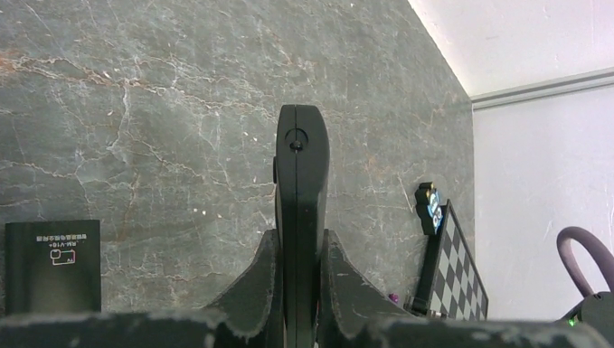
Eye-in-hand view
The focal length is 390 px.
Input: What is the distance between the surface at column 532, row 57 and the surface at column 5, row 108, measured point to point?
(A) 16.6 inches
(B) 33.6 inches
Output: B
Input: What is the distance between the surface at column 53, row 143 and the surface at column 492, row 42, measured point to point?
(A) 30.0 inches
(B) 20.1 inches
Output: A
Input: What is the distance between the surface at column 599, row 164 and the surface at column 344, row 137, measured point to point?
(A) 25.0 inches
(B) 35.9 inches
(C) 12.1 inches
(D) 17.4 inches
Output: A
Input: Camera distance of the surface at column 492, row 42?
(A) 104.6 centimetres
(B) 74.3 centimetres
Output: B
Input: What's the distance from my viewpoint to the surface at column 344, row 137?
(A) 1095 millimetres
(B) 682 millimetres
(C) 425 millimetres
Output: C
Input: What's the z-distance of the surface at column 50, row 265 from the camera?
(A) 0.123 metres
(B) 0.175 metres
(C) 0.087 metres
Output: B
